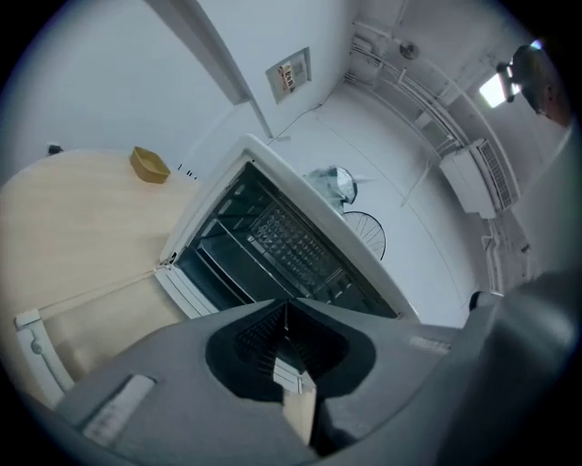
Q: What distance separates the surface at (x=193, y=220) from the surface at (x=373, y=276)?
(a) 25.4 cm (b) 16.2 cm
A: (a)
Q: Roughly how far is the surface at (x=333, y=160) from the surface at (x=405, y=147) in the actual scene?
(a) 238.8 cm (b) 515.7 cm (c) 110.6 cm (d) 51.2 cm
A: (c)
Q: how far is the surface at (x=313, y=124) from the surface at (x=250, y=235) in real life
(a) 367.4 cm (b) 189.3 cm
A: (b)
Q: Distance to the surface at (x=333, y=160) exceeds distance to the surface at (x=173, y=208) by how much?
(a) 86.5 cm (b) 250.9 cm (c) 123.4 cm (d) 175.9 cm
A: (c)
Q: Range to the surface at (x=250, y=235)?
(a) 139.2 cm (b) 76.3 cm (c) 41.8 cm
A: (c)
